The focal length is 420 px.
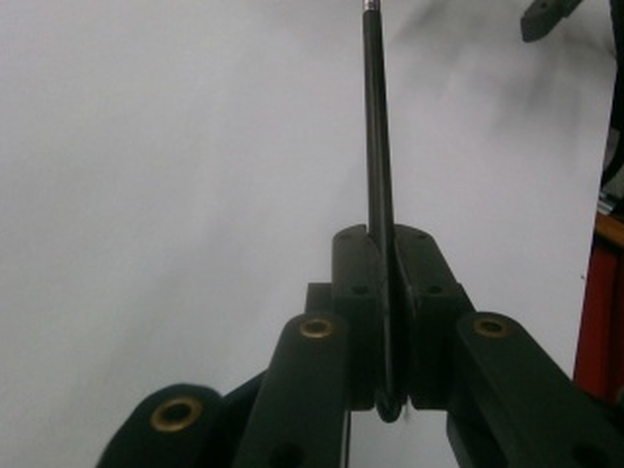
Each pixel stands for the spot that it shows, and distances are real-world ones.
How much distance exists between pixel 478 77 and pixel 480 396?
281mm

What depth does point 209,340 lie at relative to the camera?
15.8 cm

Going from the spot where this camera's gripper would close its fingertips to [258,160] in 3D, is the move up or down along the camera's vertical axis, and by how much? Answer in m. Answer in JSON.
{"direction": "up", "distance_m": 0.042}

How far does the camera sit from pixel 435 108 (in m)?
0.260

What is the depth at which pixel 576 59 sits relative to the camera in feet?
1.081

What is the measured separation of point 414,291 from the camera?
7.8 cm

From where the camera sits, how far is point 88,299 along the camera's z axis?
0.158m

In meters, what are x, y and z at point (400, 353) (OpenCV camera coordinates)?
(0.018, 0.025, 0.086)

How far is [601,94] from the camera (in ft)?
1.011

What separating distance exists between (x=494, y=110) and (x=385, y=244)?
0.216 metres

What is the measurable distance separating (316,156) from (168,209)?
7.8 cm

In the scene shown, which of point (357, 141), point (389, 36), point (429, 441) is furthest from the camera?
point (389, 36)

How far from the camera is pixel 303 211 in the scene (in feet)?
0.648

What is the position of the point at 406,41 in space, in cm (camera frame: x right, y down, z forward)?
(6.7, -13.6, 29.5)

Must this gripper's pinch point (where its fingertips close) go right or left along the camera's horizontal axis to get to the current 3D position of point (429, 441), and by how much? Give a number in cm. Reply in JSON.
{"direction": "right", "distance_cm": 2.5}

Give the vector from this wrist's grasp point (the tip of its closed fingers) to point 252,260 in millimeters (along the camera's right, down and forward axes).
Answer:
(-42, 4, 67)

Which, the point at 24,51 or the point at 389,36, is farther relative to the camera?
the point at 389,36

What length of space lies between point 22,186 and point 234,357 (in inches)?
4.44

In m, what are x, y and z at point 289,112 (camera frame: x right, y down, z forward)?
(-0.012, -0.067, 0.232)

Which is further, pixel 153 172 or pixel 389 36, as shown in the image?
pixel 389 36

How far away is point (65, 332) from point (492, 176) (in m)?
0.217

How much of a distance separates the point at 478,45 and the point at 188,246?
267 mm

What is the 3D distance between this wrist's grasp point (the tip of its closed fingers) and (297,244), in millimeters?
80

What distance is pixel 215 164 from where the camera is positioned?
20.3 centimetres

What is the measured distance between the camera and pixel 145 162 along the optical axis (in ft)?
0.643

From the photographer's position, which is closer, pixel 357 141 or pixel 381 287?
pixel 381 287

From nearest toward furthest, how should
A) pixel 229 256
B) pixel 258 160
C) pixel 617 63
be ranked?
pixel 229 256 → pixel 258 160 → pixel 617 63
